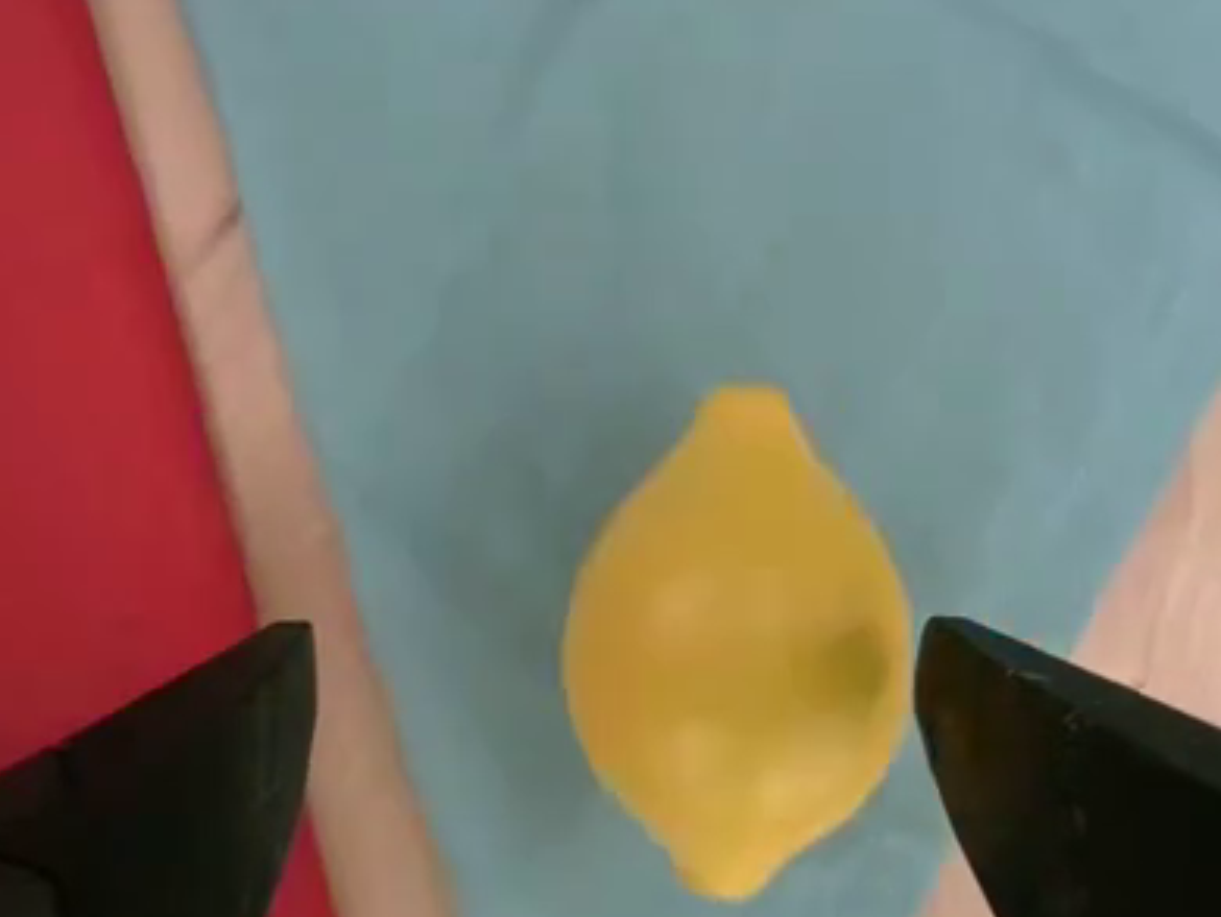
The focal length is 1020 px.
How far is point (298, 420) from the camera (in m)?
0.14
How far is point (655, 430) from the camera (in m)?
0.15
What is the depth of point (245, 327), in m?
0.14
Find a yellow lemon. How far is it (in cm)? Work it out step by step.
Location: (731, 640)
Edge pixels: (623, 504), (866, 802)
Size in pixels = sqrt((866 - 623)^2 + (802 - 504)^2) = 385 px
Physical size ≈ 4.6 cm
Distance = focal length * physical size / size in pixels = 1020 * 4.6 / 385 = 12.2 cm
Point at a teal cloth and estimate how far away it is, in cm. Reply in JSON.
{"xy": [521, 195], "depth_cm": 14.3}
